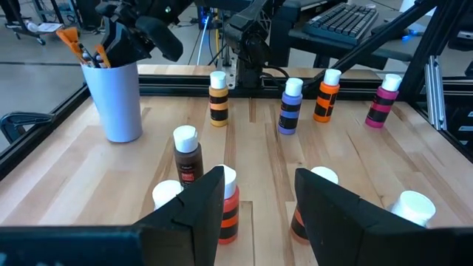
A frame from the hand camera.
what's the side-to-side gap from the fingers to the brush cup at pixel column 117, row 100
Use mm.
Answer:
left 193 mm
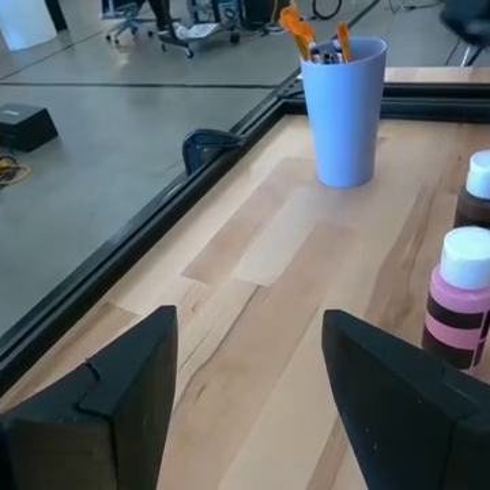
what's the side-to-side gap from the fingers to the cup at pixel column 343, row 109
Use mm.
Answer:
right 109 mm
